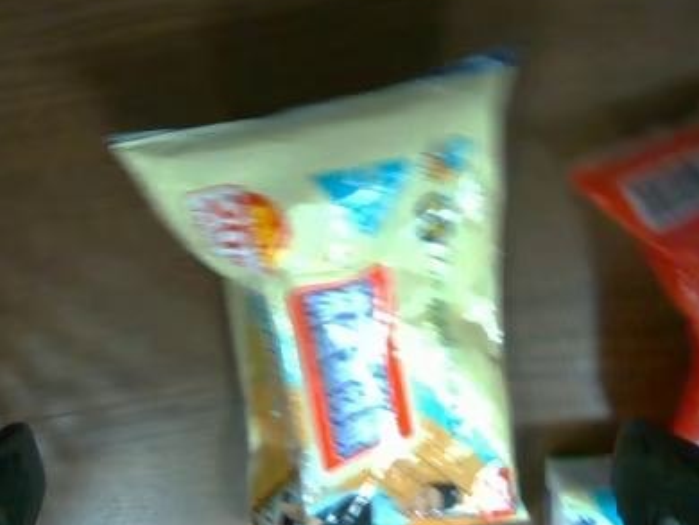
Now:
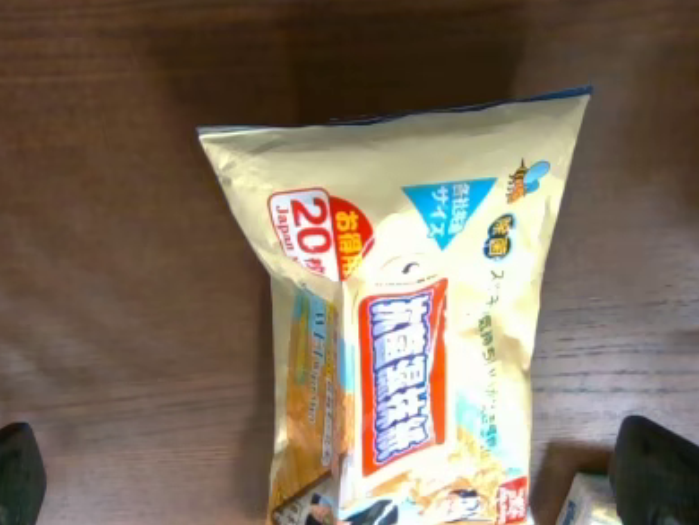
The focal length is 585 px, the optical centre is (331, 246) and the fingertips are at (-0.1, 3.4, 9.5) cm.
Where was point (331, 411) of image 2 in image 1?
[286, 407]
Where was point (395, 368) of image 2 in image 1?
[341, 359]
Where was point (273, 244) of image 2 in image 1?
[196, 243]
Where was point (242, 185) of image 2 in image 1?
[160, 188]
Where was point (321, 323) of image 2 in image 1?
[266, 319]
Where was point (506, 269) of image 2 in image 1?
[446, 251]
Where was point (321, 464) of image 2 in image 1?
[288, 462]
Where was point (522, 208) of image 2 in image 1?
[448, 186]
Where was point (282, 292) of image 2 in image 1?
[233, 292]
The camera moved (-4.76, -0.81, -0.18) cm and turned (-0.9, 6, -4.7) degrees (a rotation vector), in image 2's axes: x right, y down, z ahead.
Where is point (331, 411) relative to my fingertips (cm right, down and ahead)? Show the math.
Match in image 1: (286, 407)
Lens distortion: small
Without the rotation = (286, 407) rotated by (0.9, -6, 4.7) degrees = (211, 393)
Parallax in x = 211 − 331 = -120 px
Pixels from centre = 211 − 331 = -120 px
Depth = (focal length × move right − pixels from centre × move ahead) ÷ parallax = (585 × (-4.76) − (-120) × (-0.18)) ÷ (-120) = (-2784.6 − 21.6) ÷ (-120) = -2806.2 ÷ (-120) = 23.4 cm
Right of the camera = (x − centre x) × depth ÷ focal length = (331 − 331) × 23.4 ÷ 585 = 0.0 cm
Down from the camera = (y − centre y) × depth ÷ focal length = (411 − 246) × 23.4 ÷ 585 = 6.6 cm
Offset = (right, down, depth) − fingertips = (0.0, 6.6, 23.4) − (-0.1, 3.4, 9.5) = (0.1, 3.2, 13.9) cm
Is that point where the fingertips would close? no
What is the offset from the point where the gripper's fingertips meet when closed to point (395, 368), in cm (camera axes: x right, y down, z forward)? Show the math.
Match in image 1: (341, 359)
Lens distortion: small
Without the rotation = (341, 359) rotated by (0.9, -6, 4.7) degrees = (271, 348)
Parallax in x = 271 − 395 = -124 px
Pixels from centre = 271 − 331 = -60 px
Depth = (focal length × move right − pixels from centre × move ahead) ÷ parallax = (585 × (-4.76) − (-60) × (-0.18)) ÷ (-124) = (-2784.6 − 10.8) ÷ (-124) = -2795.4 ÷ (-124) = 22.5 cm
Right of the camera = (x − centre x) × depth ÷ focal length = (395 − 331) × 22.5 ÷ 585 = 2.5 cm
Down from the camera = (y − centre y) × depth ÷ focal length = (368 − 246) × 22.5 ÷ 585 = 4.7 cm
Offset = (right, down, depth) − fingertips = (2.5, 4.7, 22.5) − (-0.1, 3.4, 9.5) = (2.6, 1.3, 13.0) cm
Is that point where the fingertips would close? no
